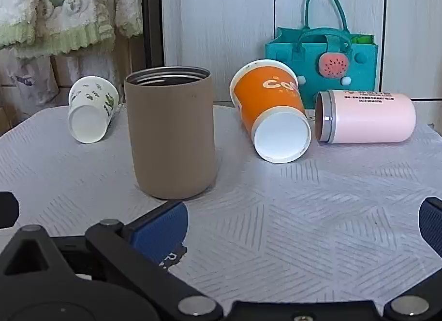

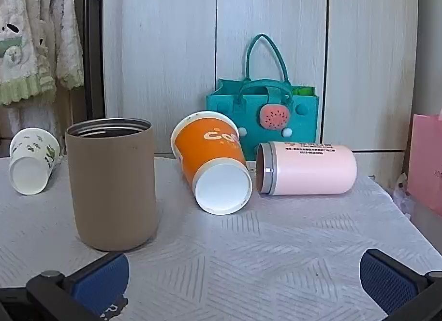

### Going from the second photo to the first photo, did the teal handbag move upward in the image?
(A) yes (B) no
A

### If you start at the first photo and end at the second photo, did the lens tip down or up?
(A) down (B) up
B

